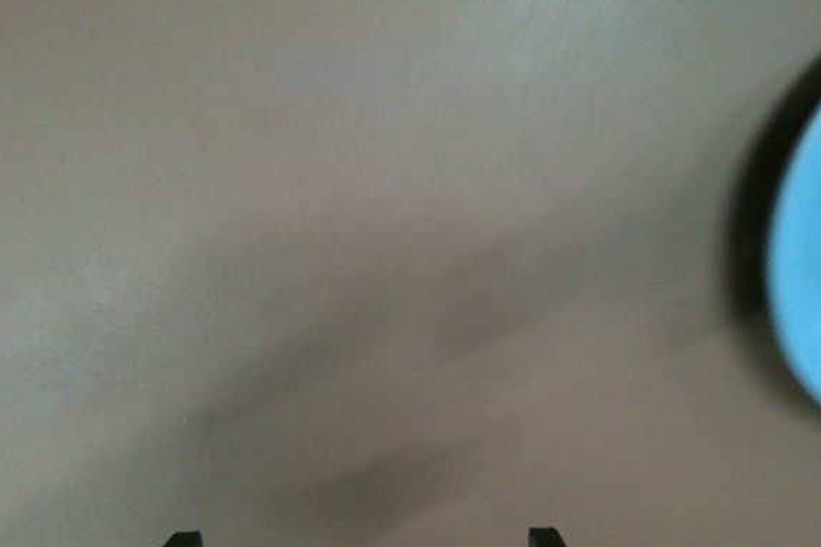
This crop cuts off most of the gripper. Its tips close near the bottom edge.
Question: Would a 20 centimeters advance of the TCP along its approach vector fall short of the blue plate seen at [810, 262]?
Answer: Nope

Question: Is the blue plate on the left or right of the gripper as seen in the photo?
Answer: Right

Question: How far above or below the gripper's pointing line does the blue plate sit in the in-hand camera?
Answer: Up by 8.3 centimeters

